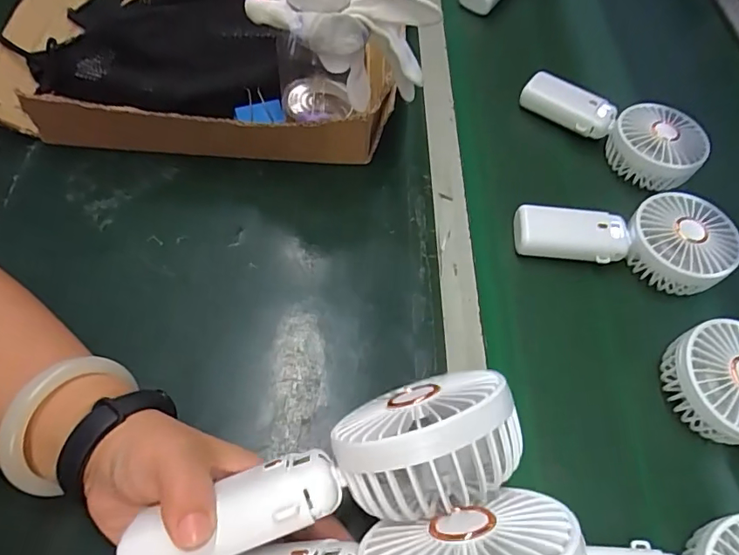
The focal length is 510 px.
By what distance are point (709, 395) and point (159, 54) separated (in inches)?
19.66

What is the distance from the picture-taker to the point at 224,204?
1.398 ft

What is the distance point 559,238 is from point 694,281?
0.11 metres

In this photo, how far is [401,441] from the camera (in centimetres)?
20.5

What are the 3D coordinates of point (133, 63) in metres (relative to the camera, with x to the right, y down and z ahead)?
(-0.193, -0.176, 0.424)

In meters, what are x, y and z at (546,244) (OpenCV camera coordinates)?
(0.152, -0.028, 0.428)

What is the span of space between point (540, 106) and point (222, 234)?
1.127ft

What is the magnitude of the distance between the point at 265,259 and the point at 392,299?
10.3 cm

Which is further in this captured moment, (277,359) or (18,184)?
(18,184)

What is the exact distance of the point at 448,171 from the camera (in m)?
0.46

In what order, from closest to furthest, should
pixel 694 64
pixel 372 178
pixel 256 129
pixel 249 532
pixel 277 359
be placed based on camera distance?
pixel 249 532
pixel 277 359
pixel 256 129
pixel 372 178
pixel 694 64

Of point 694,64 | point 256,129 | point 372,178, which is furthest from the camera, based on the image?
point 694,64

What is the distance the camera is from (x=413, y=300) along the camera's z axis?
0.39 m

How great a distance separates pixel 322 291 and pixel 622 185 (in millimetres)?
334

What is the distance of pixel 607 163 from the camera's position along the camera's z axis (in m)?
0.51

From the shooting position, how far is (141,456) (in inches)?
9.40

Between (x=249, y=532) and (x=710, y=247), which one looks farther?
(x=710, y=247)

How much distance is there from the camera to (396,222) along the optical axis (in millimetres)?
424

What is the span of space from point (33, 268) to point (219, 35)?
0.24 m

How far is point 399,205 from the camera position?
0.43 m

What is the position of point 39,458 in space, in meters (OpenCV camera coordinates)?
(-0.172, 0.095, 0.268)

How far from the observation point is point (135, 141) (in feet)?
1.37

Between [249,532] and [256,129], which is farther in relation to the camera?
[256,129]
